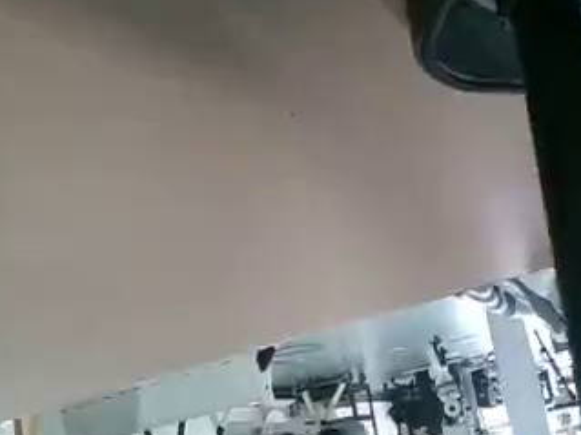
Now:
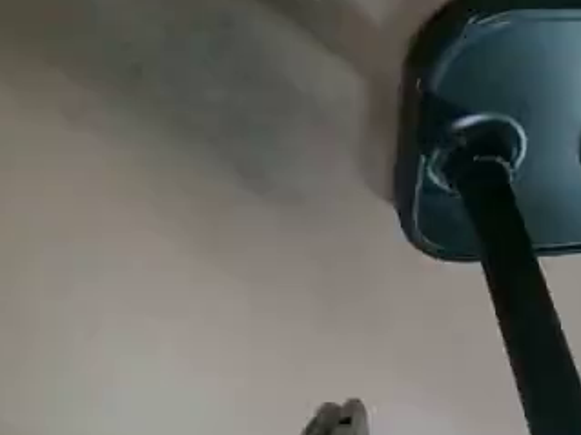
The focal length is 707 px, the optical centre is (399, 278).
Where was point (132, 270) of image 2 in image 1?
[37, 77]
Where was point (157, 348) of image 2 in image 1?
[74, 169]
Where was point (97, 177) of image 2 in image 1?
out of view
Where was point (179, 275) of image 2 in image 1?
[104, 87]
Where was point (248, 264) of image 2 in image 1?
[200, 79]
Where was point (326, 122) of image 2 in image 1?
out of view
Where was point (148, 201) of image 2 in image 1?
out of view
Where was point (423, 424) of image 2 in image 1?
[378, 251]
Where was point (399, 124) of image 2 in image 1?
out of view
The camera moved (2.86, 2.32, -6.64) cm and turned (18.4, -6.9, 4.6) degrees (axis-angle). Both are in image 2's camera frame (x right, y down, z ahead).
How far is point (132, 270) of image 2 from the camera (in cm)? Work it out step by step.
In image 1: (37, 77)
Lens distortion: small
Corrected for the turn = (37, 77) rotated by (-18.4, 6.9, -4.6) degrees = (143, 337)
Shift in y = 337 - 270 = 67 px
Pixels from centre = 337 - 278 = 59 px
Depth = (focal length * move down - pixels from centre * move ahead) / shift = (707 * 2.32 - 59 * (-6.64)) / 67 = (1640.24 - (-391.76)) / 67 = 2032 / 67 = 30.3 cm
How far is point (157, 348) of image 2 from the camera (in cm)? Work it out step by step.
In image 1: (74, 169)
Lens distortion: small
Corrected for the turn = (74, 169) rotated by (-18.4, 6.9, -4.6) degrees = (172, 420)
Shift in y = 420 - 348 = 72 px
Pixels from centre = 420 - 278 = 142 px
Depth = (focal length * move down - pixels from centre * move ahead) / shift = (707 * 2.32 - 142 * (-6.64)) / 72 = (1640.24 - (-942.88)) / 72 = 2583.12 / 72 = 35.9 cm
